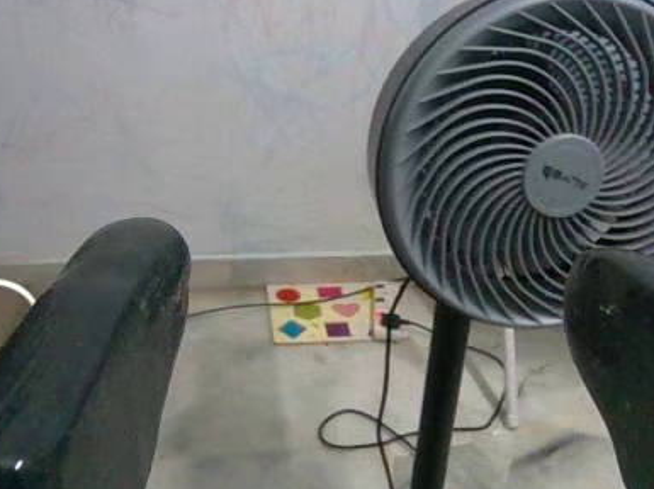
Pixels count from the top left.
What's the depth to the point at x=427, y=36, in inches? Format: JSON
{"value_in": 18.9}

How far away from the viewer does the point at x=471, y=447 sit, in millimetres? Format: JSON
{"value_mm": 1127}

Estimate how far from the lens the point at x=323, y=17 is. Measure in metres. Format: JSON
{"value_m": 1.251}

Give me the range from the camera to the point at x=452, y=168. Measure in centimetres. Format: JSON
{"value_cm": 48.2}

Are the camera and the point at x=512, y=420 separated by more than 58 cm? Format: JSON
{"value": true}

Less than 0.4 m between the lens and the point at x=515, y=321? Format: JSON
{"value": false}

